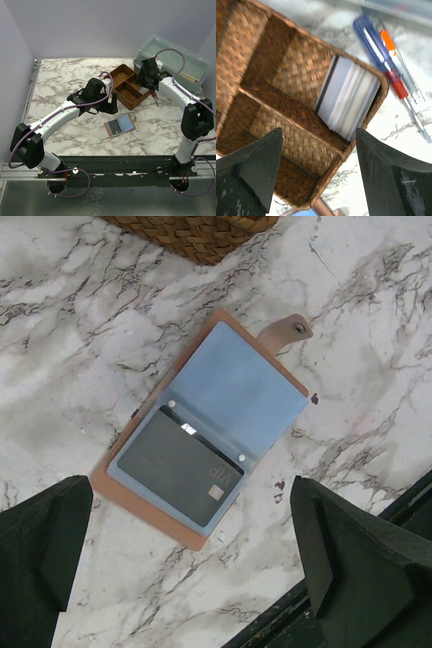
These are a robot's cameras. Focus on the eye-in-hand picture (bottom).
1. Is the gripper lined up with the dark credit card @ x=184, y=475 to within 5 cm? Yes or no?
no
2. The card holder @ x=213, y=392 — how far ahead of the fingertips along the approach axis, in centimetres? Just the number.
12.7
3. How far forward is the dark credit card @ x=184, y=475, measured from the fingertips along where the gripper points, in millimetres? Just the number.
83
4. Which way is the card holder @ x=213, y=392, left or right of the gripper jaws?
right
